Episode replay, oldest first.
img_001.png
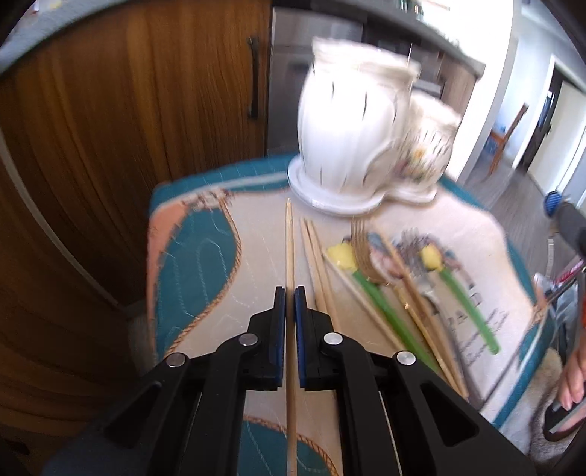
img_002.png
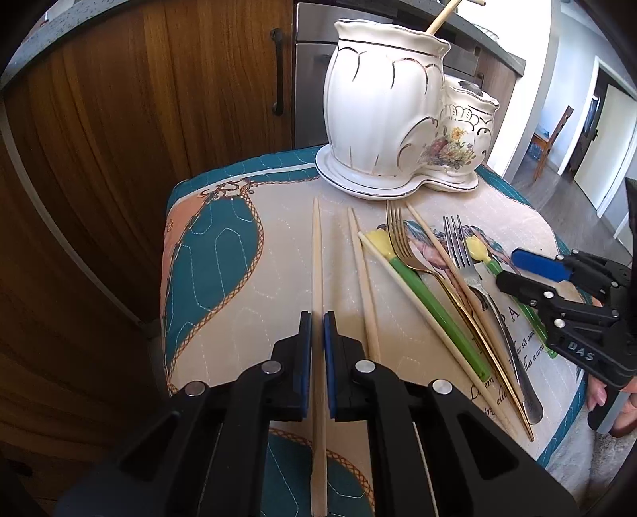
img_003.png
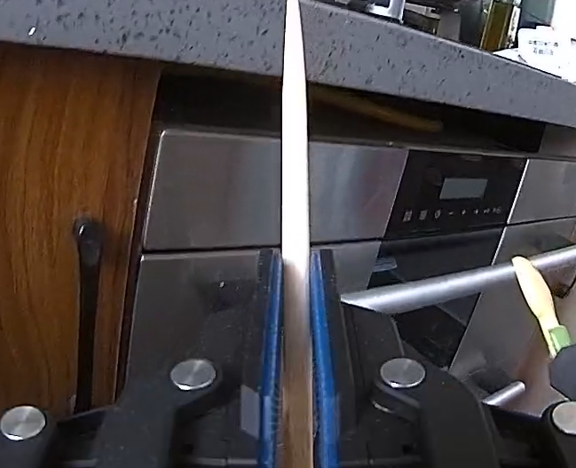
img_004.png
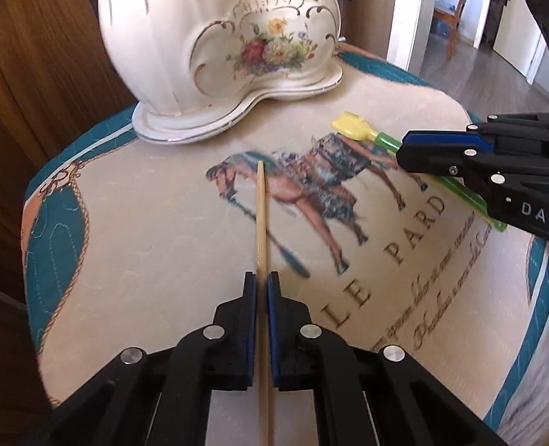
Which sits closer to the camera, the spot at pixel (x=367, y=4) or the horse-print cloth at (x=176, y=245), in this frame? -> the horse-print cloth at (x=176, y=245)
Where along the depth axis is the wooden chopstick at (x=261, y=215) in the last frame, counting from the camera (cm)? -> 15.0 cm
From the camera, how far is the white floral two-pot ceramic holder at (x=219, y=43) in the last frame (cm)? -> 11.8 cm
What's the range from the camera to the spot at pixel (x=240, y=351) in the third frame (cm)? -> 9.2 cm
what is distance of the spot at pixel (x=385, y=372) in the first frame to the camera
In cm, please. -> 6.6 cm
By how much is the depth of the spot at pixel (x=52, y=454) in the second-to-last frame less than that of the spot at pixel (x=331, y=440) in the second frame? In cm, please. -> 2.9 cm
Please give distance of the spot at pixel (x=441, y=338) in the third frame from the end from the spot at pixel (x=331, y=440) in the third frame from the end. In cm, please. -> 9.0 cm
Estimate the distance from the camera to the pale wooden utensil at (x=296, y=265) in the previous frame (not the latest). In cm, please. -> 12.9 cm
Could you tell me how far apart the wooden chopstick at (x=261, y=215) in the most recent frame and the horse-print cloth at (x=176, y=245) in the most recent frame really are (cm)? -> 5.1 cm
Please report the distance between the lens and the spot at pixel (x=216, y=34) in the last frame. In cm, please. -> 11.2 cm
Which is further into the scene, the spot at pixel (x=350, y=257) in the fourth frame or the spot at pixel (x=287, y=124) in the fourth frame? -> the spot at pixel (x=287, y=124) in the fourth frame
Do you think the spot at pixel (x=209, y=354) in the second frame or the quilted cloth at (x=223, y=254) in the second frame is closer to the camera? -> the spot at pixel (x=209, y=354) in the second frame
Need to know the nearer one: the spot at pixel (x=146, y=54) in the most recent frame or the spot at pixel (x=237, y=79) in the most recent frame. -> the spot at pixel (x=146, y=54) in the most recent frame
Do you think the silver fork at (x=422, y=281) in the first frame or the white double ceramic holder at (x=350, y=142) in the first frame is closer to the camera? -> the white double ceramic holder
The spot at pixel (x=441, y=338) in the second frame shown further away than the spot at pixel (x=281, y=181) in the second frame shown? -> no
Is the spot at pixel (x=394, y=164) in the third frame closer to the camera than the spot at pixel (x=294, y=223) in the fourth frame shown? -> no
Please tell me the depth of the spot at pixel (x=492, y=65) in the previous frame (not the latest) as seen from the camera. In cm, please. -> 37.9 cm
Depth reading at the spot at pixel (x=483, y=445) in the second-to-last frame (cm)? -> 6.9 cm
